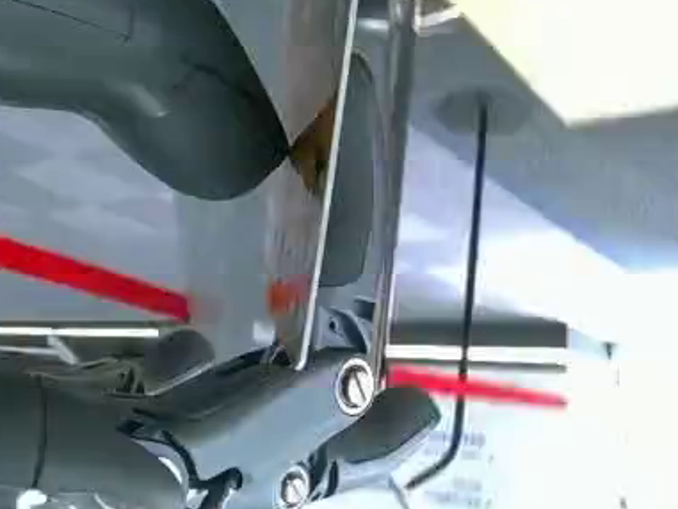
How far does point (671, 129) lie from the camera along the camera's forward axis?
97.41 inches

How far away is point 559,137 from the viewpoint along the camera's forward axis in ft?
8.568

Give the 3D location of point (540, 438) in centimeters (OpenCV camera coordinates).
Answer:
(137.9, 127.4, 552.7)

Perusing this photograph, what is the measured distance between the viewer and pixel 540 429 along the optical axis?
553.9 cm

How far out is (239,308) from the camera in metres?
1.218

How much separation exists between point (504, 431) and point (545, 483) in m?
0.423

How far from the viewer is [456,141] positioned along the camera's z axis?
2746 mm

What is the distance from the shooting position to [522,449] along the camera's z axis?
5.525m

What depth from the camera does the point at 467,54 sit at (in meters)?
2.126

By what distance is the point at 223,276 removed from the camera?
1.235 metres

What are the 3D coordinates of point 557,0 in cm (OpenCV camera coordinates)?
(12.9, -15.1, 46.3)

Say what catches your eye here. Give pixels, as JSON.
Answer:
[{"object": "card", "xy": [330, 57]}]
